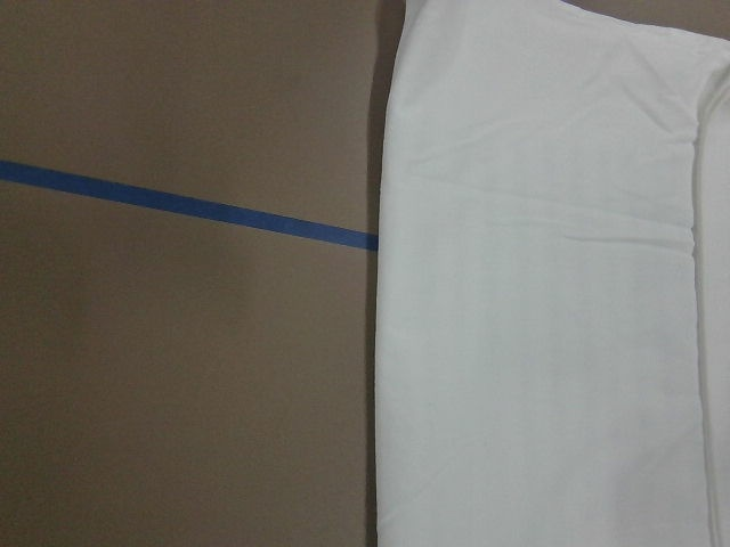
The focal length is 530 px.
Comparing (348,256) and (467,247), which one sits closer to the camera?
(348,256)

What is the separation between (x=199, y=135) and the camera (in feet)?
0.966

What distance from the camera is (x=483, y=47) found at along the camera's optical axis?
353 mm

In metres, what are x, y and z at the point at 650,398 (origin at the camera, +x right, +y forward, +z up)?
(0.191, 0.355, -0.082)

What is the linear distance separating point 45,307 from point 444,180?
0.761 feet

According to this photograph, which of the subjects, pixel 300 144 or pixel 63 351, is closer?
pixel 63 351

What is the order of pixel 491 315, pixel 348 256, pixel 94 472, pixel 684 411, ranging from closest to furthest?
pixel 94 472, pixel 348 256, pixel 491 315, pixel 684 411

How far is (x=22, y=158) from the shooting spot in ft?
0.875

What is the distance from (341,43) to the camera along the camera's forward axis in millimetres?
329

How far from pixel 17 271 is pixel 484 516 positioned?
0.284 meters

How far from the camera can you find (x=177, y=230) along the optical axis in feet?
0.932

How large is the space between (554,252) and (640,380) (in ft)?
0.343

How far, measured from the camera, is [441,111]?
0.338 metres

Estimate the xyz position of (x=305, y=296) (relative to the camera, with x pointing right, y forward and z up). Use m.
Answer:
(-0.034, 0.299, -0.011)

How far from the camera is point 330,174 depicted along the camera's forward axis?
314mm

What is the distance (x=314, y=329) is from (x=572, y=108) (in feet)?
0.780

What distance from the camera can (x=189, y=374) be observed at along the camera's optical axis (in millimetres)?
276

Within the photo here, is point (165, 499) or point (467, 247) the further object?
point (467, 247)

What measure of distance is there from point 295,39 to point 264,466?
0.247m

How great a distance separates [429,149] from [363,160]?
1.72 inches

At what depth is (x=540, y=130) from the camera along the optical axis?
35.9 cm

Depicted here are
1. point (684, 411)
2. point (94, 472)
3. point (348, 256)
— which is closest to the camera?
point (94, 472)

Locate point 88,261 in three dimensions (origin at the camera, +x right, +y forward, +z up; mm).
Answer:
(-141, 269, 8)
